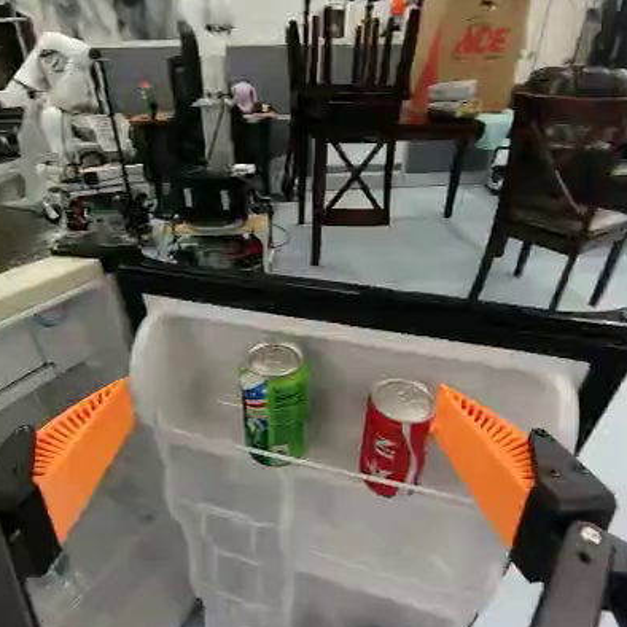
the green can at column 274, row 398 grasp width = 5.9 cm.
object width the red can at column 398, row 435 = 5.0 cm.
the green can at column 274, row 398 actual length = 10.3 cm.
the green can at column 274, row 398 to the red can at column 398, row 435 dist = 10.5 cm.
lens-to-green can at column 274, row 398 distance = 32.7 cm.
